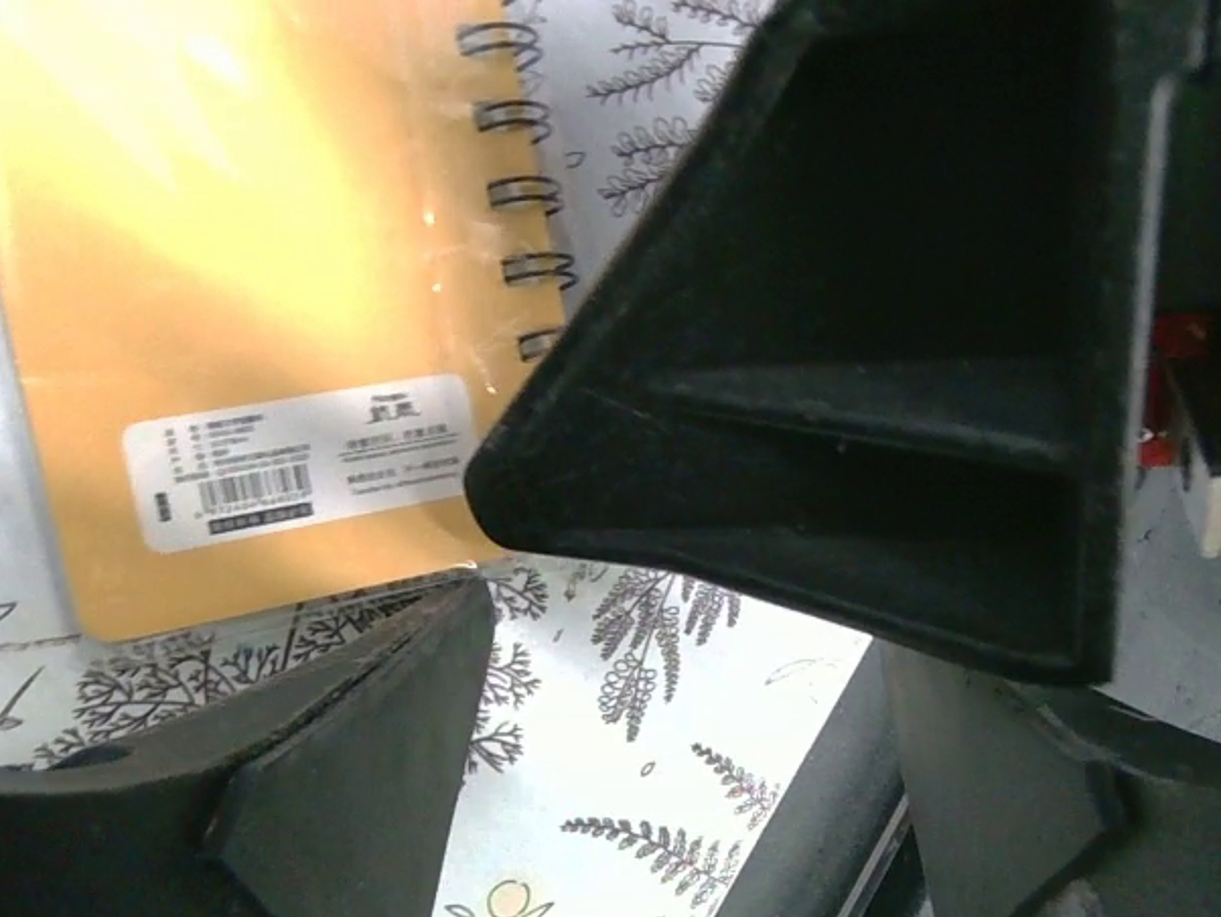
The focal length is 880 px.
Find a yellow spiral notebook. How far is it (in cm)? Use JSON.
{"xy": [264, 193], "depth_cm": 13.5}
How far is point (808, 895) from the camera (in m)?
0.182
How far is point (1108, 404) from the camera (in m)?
0.068
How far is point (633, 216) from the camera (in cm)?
16.6
